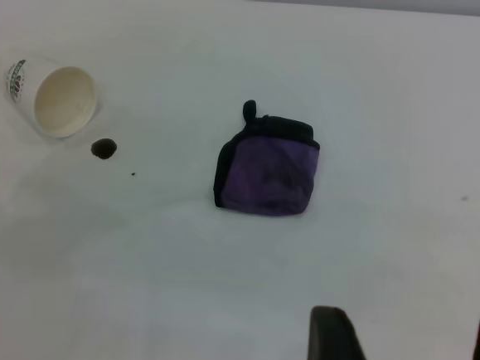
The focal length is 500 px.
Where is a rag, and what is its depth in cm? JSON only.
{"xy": [268, 170], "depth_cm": 56.0}
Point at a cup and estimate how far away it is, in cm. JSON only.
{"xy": [53, 98], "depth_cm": 61.6}
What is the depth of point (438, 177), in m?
0.565
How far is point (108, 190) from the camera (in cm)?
57.9
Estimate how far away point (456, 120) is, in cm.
60.7
